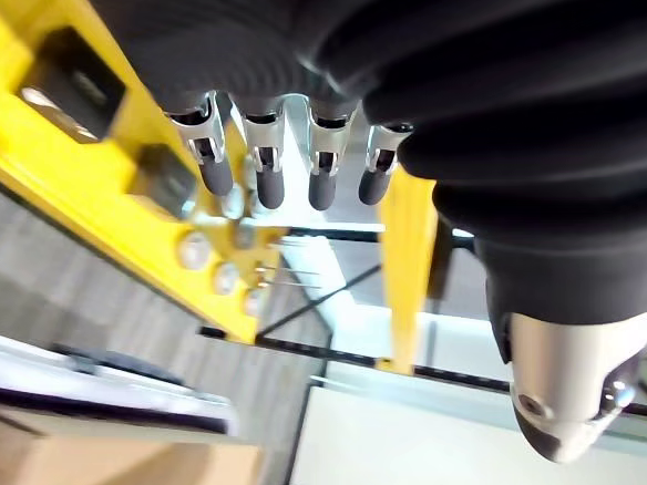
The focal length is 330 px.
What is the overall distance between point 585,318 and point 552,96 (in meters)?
0.047

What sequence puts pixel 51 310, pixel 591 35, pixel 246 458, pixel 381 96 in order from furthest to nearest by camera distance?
pixel 51 310 → pixel 246 458 → pixel 381 96 → pixel 591 35

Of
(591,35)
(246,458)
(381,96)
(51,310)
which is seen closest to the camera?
(591,35)

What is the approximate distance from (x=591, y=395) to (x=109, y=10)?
0.144 metres

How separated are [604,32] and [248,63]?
61 millimetres

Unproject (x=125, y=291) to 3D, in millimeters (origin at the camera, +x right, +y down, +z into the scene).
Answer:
(-528, 133, 915)

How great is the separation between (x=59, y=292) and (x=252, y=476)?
63.7 centimetres

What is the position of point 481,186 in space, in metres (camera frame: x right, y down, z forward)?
(0.031, -0.011, 0.065)

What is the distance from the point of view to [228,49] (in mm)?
70

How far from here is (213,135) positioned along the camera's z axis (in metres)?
0.143

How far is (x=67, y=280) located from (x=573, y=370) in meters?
0.945

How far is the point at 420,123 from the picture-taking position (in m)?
0.064

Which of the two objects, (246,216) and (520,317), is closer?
(520,317)

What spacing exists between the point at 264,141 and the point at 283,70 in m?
0.088

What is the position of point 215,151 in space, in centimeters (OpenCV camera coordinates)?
(-4.8, -4.1, 15.4)

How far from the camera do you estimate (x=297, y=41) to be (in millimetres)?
63

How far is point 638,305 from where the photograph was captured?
0.062m

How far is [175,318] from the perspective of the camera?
108.1cm

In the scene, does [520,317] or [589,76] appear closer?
[589,76]

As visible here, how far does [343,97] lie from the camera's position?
0.076 m

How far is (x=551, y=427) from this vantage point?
0.105 meters

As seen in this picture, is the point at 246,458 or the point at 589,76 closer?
the point at 589,76

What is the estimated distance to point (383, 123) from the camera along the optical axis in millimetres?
68
